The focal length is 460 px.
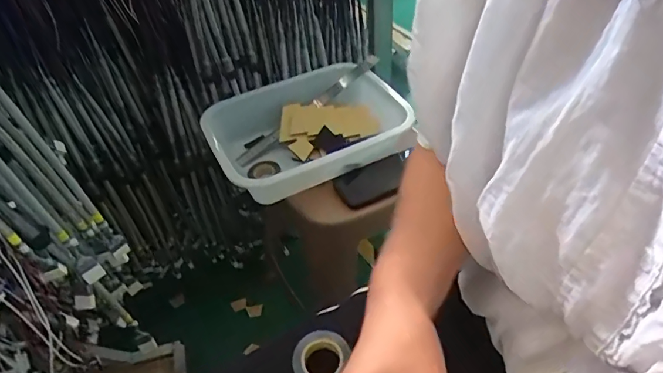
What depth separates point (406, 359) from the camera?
235 mm

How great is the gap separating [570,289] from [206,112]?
68.6 cm

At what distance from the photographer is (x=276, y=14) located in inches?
32.07

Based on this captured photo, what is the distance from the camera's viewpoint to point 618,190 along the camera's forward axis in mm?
219

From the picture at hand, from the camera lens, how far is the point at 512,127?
0.250 metres

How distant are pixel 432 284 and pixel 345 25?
2.264ft

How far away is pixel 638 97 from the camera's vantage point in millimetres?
204

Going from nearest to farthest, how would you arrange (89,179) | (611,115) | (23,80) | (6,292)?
1. (611,115)
2. (6,292)
3. (23,80)
4. (89,179)

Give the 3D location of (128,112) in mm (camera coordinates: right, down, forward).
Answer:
(-402, -146, 918)

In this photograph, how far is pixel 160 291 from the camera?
1147mm

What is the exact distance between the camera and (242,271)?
123.4cm

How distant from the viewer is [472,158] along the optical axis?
293 millimetres

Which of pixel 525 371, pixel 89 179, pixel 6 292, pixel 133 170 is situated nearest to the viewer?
pixel 525 371

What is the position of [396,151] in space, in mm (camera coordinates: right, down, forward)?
(113, -62, 811)

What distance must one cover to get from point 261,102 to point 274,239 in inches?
18.58

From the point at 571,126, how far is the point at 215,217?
90.3 cm

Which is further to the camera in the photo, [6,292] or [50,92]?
[50,92]

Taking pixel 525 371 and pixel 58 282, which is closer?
pixel 525 371

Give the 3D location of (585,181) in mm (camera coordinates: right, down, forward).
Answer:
(124, -2, 227)

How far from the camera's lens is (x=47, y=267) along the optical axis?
0.542 metres

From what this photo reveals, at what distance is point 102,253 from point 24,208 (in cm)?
13.3

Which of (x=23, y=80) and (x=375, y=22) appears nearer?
(x=23, y=80)

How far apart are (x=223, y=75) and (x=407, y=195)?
56.6 cm
